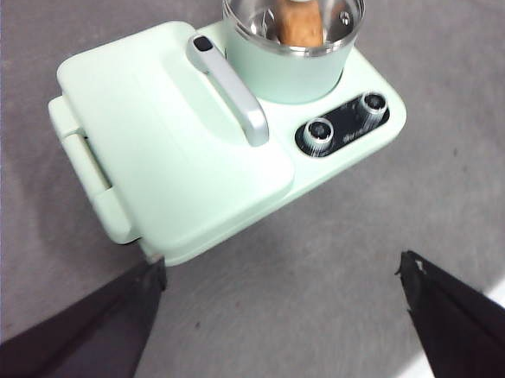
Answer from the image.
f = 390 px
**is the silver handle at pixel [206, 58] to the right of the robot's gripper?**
No

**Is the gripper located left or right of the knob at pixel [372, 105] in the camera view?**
left

